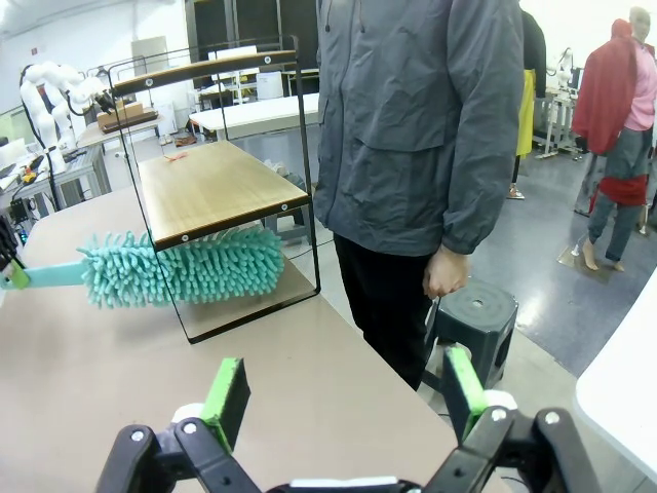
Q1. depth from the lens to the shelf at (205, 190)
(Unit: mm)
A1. 511 millimetres

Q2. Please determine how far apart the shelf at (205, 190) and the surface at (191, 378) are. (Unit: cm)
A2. 26.3 centimetres

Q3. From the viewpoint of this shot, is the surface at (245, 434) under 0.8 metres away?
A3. Yep

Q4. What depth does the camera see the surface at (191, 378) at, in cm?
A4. 42.7 centimetres

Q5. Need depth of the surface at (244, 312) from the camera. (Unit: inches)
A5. 21.0 inches

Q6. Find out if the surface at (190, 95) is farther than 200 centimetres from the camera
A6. Yep

